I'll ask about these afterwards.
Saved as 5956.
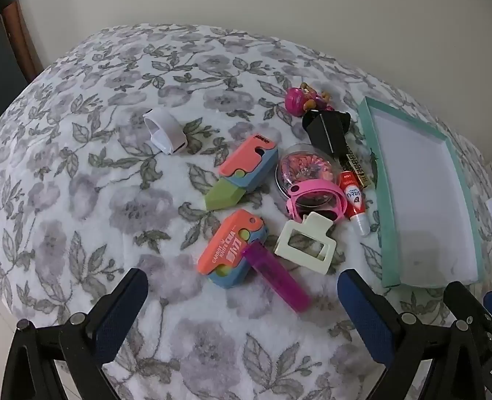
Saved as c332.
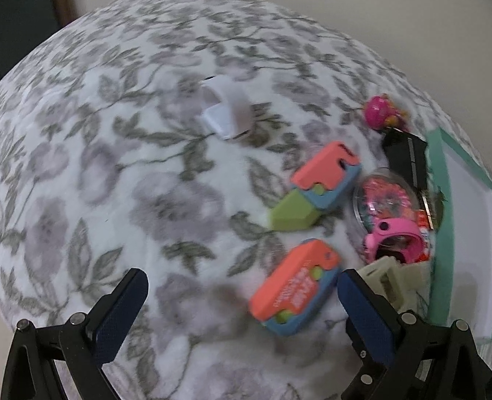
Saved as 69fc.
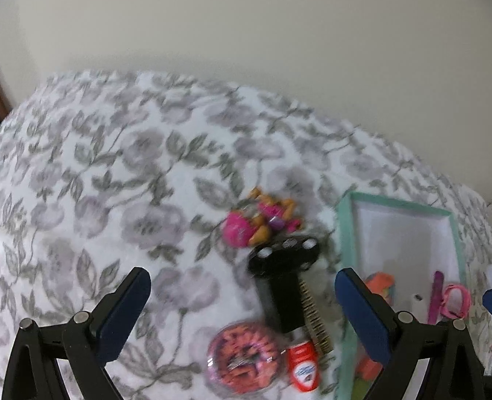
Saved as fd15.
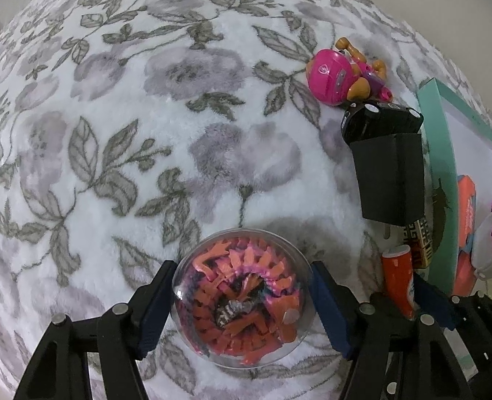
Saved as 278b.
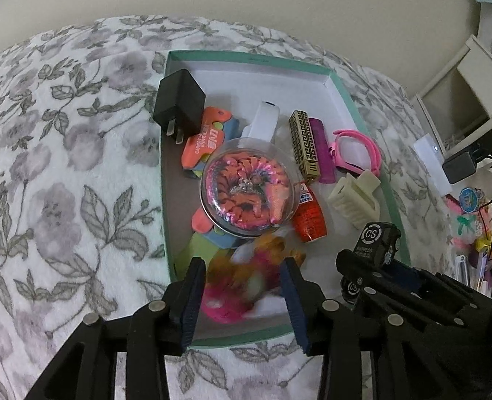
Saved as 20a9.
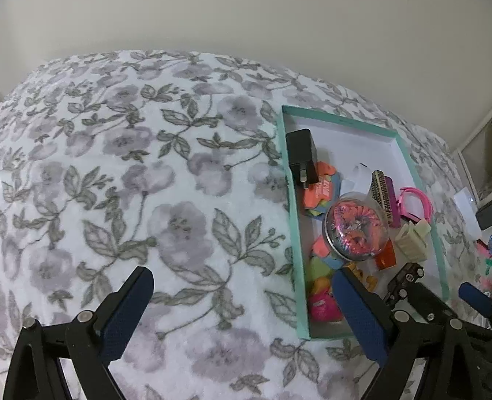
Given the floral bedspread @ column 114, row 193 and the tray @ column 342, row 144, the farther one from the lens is the tray.
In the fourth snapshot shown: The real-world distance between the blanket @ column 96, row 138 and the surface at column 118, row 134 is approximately 17 mm.
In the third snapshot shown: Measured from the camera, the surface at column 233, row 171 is 266 mm away.
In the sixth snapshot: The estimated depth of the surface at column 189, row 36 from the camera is 393 mm.
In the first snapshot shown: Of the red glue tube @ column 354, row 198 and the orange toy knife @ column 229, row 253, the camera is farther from the red glue tube.
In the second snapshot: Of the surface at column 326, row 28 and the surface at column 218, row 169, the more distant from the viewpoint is the surface at column 326, row 28.
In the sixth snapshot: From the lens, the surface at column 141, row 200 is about 229 mm away.
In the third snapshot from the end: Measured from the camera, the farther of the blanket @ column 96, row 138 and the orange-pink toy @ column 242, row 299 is the blanket.
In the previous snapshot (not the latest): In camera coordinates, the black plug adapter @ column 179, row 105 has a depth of 152 mm.
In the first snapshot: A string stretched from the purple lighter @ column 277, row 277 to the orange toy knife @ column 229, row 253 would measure 45 mm.
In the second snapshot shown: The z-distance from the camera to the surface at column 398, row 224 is 141 mm.
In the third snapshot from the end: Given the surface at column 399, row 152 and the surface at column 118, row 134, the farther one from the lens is the surface at column 118, row 134.
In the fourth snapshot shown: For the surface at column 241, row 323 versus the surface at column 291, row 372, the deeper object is the surface at column 291, row 372.
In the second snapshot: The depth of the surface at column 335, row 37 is 323 mm.
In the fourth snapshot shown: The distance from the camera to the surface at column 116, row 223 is 115 mm.
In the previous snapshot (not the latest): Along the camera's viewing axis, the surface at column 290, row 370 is 151 mm out.
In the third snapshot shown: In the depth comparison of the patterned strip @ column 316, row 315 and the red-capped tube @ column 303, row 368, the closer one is the red-capped tube.
